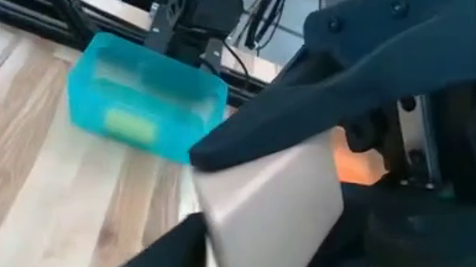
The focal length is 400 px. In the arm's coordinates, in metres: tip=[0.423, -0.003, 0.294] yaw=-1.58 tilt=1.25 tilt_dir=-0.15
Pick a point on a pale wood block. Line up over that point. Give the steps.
Pale wood block: at (270, 233)
Where the gripper would land: (282, 229)
Offset right in the picture ~ -0.007 m
Offset up in the picture ~ -0.007 m
Picture right, in the arm's axes = (cos(yaw), sin(yaw)) = (cos(-1.58), sin(-1.58)) = (-0.009, -1.000)
Picture up, in the arm's axes = (-sin(yaw), cos(yaw)) = (1.000, -0.009)
Move = offset right * picture right + offset up * picture up = -0.007 * (-0.009, -1.000) + (-0.007) * (1.000, -0.009) = (-0.007, 0.007) m
Target = tip + move = (0.423, -0.003) + (-0.007, 0.007) = (0.416, 0.004) m
Length of the move = sqrt((-0.007)**2 + 0.007**2) = 0.010 m
Lined up before the move (within 0.02 m)? 0.010 < 0.02, so yes
